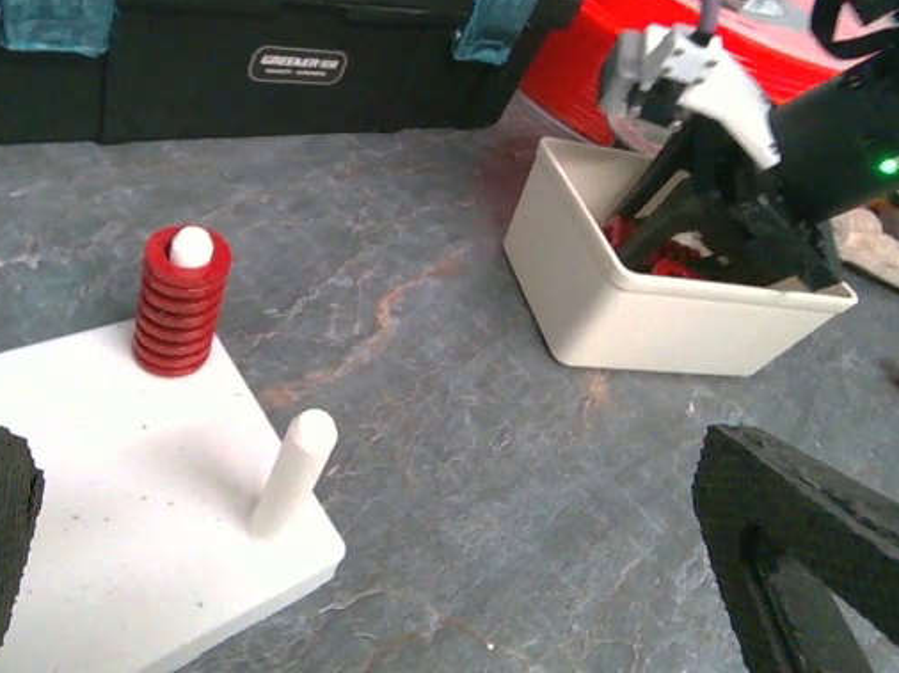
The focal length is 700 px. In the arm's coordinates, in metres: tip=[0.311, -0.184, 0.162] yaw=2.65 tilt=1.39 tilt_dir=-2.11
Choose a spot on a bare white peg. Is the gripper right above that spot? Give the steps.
Bare white peg: pixel (310, 441)
Where the gripper would land: below the image
Error right in the image ≈ 0.002 m
Error up in the image ≈ 0.069 m
Image right, in the arm's axes = (cos(yaw), sin(yaw)) = (cos(2.65), sin(2.65)) = (-0.882, 0.472)
Image up, in the arm's axes = (-sin(yaw), cos(yaw)) = (-0.472, -0.882)
Move = error right × image right + error up × image up = 0.002 × (-0.882, 0.472) + 0.069 × (-0.472, -0.882) = (-0.034, -0.060) m
New position = tip + move = (0.311, -0.184) + (-0.034, -0.060) = (0.277, -0.244) m
Length of the move = √((-0.034)² + (-0.060)²) = 0.069 m
Lined up (within 0.02 m)? 0.069 ≥ 0.02, so no
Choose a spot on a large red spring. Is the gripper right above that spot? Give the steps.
Large red spring: pixel (187, 265)
Where the gripper would land: below the image
Error right in the image ≈ -0.047 m
Error up in the image ≈ 0.134 m
Image right, in the arm's axes = (cos(yaw), sin(yaw)) = (cos(2.65), sin(2.65)) = (-0.882, 0.472)
Image up, in the arm's axes = (-sin(yaw), cos(yaw)) = (-0.472, -0.882)
Move = error right × image right + error up × image up = -0.047 × (-0.882, 0.472) + 0.134 × (-0.472, -0.882) = (-0.022, -0.140) m
New position = tip + move = (0.311, -0.184) + (-0.022, -0.140) = (0.289, -0.324) m
Length of the move = √((-0.022)² + (-0.140)²) = 0.142 m
Lined up (within 0.02 m)? 0.142 ≥ 0.02, so no
